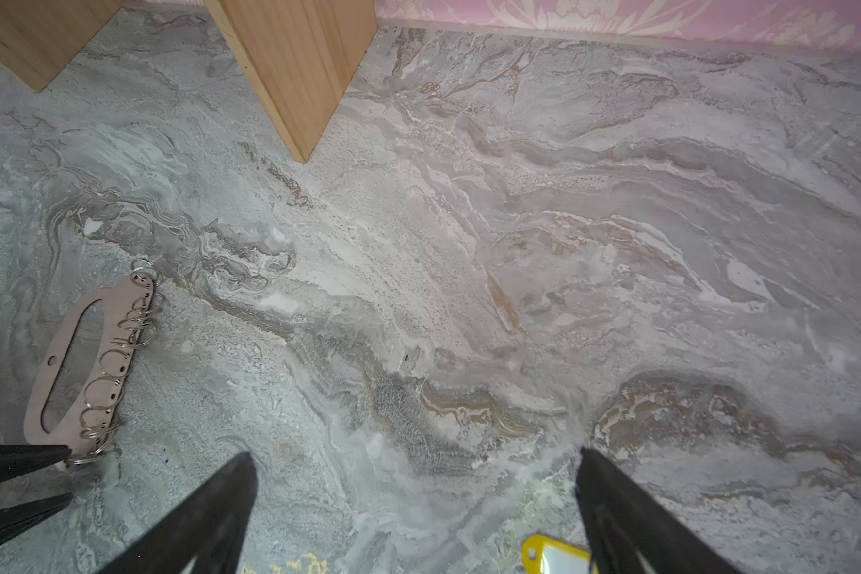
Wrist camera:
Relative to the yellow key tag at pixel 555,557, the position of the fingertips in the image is higher.
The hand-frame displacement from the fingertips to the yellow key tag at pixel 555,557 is 8.8 centimetres to the right, 14.4 centimetres down and 4.6 centimetres forward.
